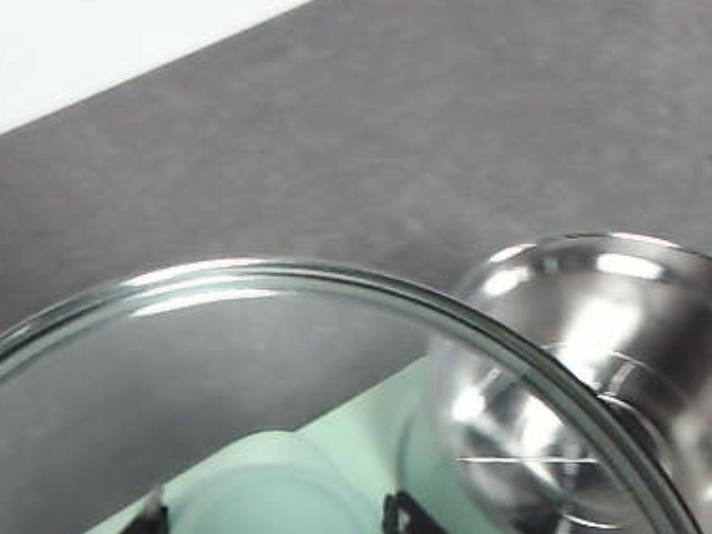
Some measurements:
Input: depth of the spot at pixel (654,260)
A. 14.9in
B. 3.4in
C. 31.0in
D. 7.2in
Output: A
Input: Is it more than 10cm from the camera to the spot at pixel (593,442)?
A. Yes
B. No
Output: A
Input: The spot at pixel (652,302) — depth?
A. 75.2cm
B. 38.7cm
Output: B
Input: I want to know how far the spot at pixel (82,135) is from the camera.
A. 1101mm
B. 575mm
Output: B
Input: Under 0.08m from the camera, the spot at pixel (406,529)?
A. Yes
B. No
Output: B
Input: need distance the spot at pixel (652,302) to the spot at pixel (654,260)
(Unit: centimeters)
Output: 2.0cm
